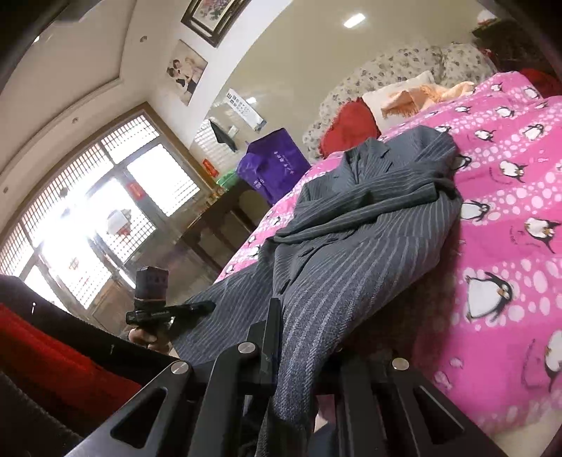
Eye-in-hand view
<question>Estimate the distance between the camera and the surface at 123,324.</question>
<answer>Its depth is about 1.95 metres.</answer>
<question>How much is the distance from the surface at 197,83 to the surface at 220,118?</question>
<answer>It's about 0.53 metres.</answer>
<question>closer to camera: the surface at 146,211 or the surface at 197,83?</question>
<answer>The surface at 197,83 is nearer.</answer>
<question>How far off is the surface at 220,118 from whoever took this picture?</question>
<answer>Maybe 1.99 metres.</answer>
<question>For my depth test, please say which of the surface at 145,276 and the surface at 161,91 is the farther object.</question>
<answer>The surface at 161,91 sits farther back.</answer>
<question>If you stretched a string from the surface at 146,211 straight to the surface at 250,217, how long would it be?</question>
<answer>I'd say 1.43 metres.</answer>
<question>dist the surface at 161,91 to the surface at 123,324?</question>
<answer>Around 3.00 metres, point to point.</answer>
